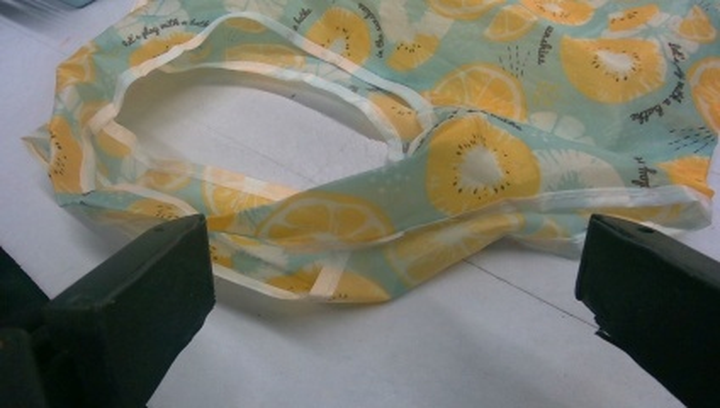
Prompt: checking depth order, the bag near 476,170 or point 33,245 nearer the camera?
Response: bag near 476,170

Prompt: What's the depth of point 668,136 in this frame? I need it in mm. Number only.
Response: 162

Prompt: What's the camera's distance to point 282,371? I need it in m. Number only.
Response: 0.134

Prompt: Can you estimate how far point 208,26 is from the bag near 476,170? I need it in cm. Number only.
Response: 18.0

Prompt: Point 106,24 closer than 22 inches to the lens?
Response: yes

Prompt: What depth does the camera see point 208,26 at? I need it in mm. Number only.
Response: 215

